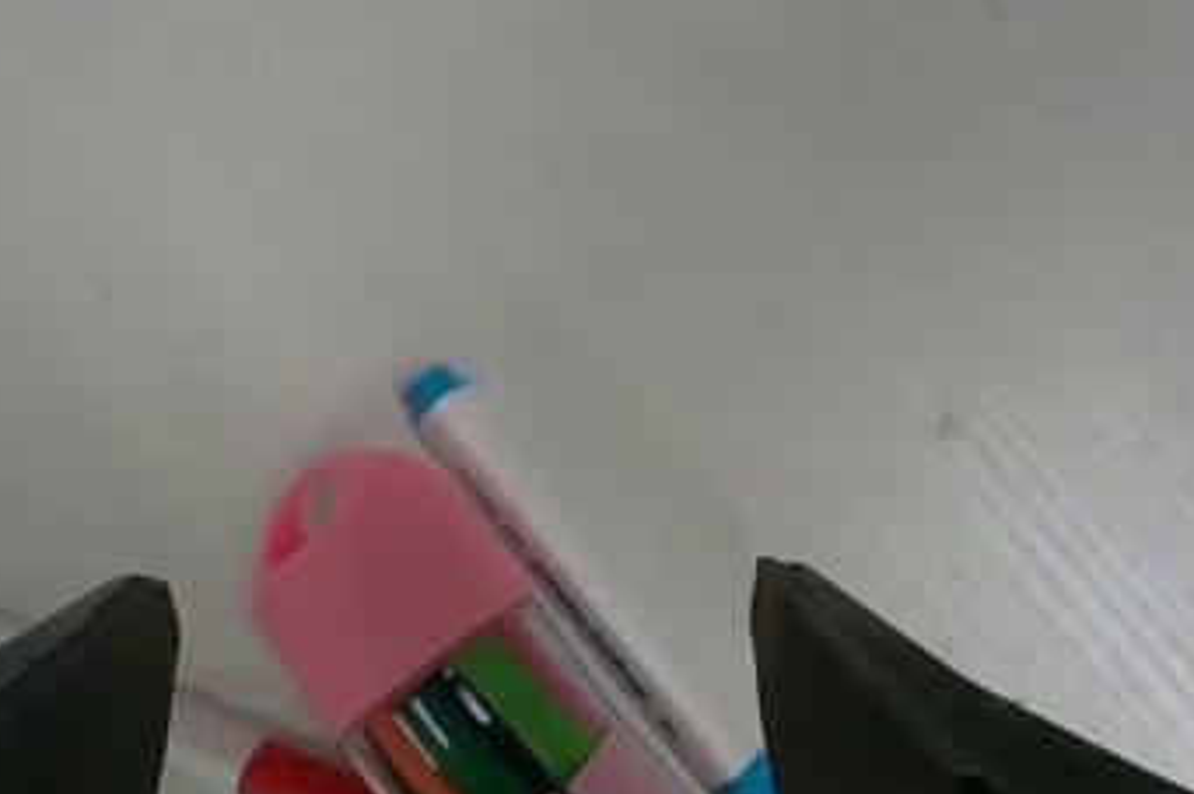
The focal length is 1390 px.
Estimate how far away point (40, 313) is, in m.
0.27
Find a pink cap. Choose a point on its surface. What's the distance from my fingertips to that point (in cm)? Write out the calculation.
Where the fingertips would meet: at (462, 602), depth ≈ 14.9 cm
Pink cap: at (383, 571), depth ≈ 22.4 cm
Ahead = object depth - fingertip depth = 22.4 - 14.9 = 7.5 cm
Right of the fingertips ≈ -1.5 cm
Down from the fingertips ≈ 0.5 cm
Total distance = √(ahead² + right² + down²) = √(7.5² + (-1.5)² + 0.5²) = 7.7 cm
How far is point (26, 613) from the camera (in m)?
0.27
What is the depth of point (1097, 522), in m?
0.25
